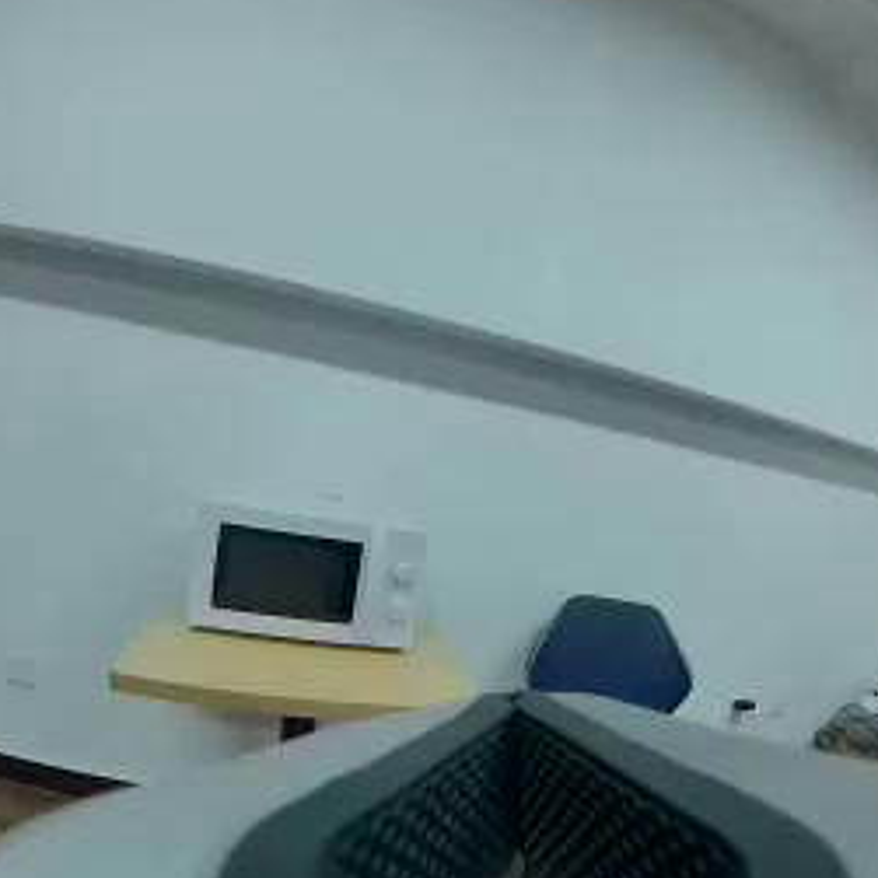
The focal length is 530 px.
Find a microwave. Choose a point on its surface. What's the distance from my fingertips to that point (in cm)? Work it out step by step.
Where the fingertips would meet: at (526, 686), depth ≈ 11.0 cm
Microwave: at (316, 578), depth ≈ 100.1 cm
Forward = object depth − fingertip depth = 100.1 − 11.0 = 89.1 cm
Right of the fingertips ≈ -35.1 cm
Down from the fingertips ≈ 21.5 cm
Total distance = √(forward² + right² + down²) = √(89.1² + (-35.1)² + 21.5²) = 98.1 cm
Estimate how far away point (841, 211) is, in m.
1.957
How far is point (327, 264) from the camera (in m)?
1.288
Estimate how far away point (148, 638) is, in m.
0.843
